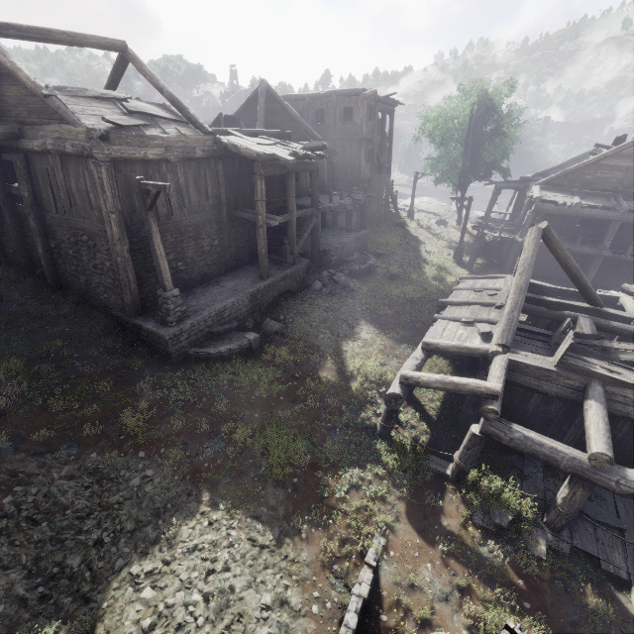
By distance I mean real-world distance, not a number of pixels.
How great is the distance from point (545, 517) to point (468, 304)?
798 cm

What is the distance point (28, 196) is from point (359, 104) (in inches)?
802

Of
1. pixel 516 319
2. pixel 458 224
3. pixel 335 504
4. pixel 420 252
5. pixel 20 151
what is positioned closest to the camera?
pixel 335 504

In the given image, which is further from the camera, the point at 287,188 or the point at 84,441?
the point at 287,188

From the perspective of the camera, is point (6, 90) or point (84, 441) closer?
point (84, 441)

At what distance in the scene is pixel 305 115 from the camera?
24.6 m

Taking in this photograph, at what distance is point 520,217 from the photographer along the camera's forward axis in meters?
22.9

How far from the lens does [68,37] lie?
457 inches

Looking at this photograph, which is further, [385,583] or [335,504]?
[335,504]

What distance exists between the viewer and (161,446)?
8.55 m

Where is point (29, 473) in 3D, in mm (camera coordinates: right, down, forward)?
(-6454, 3499, 7109)

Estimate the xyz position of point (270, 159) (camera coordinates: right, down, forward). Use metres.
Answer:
(-1.89, -6.43, 12.98)

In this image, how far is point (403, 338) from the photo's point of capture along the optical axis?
49.4 feet

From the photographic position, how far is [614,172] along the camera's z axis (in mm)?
20234

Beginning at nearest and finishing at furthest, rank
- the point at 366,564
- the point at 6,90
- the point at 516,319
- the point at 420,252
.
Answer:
the point at 366,564
the point at 516,319
the point at 6,90
the point at 420,252

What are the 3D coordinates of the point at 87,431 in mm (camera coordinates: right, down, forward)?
(-6132, 3060, 8477)

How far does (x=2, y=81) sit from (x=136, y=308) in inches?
337

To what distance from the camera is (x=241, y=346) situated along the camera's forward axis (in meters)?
11.7

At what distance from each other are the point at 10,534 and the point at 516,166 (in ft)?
253

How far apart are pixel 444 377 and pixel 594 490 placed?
5260 mm

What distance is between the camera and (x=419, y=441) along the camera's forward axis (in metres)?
10.0

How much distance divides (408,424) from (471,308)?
5.77m

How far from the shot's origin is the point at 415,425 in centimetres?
1058
